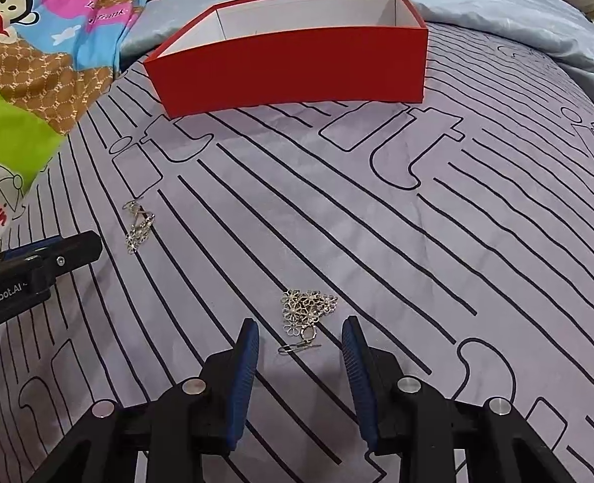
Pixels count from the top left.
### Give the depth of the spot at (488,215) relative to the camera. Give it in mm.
Somewhere near 153 millimetres.

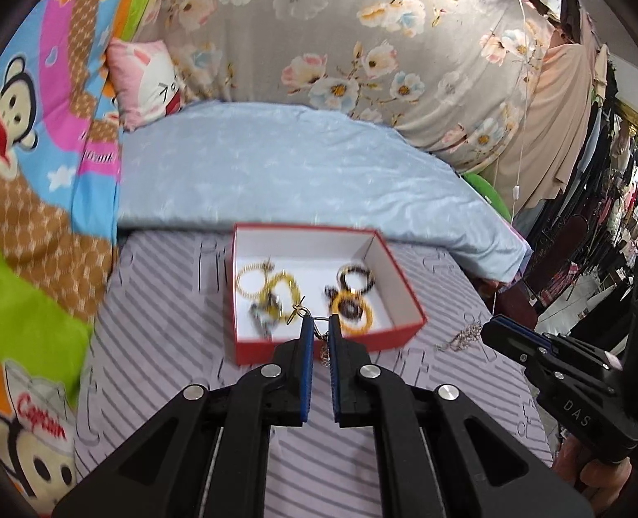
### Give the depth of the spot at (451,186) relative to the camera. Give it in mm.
Somewhere near 877 millimetres.

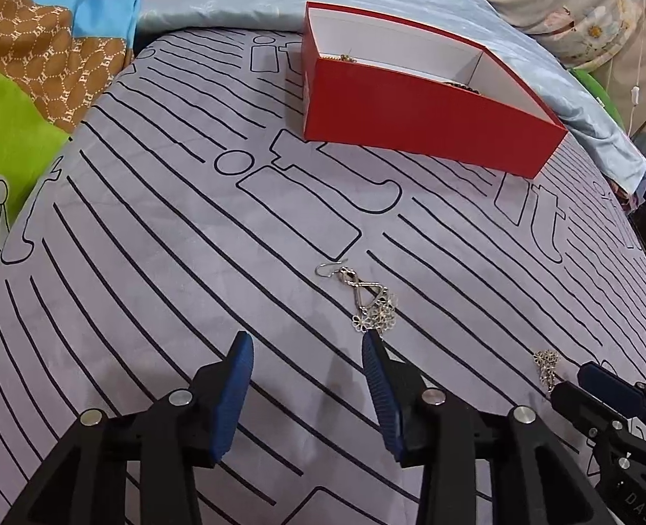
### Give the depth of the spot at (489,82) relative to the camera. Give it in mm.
Somewhere near 295 millimetres.

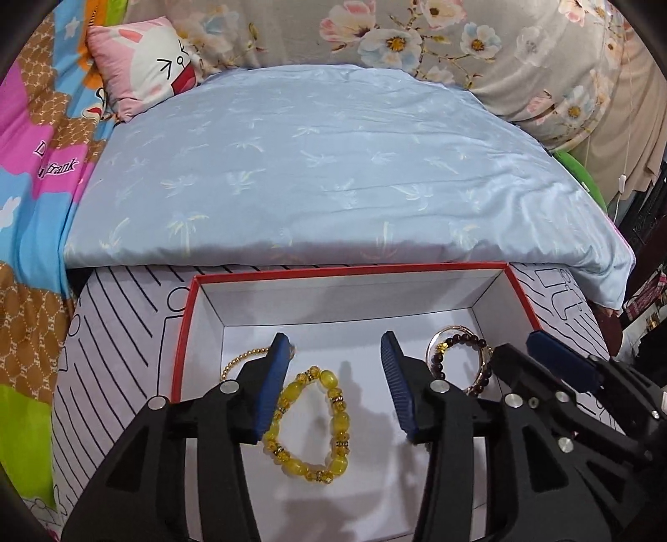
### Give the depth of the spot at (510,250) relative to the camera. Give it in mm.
Somewhere near 236 millimetres.

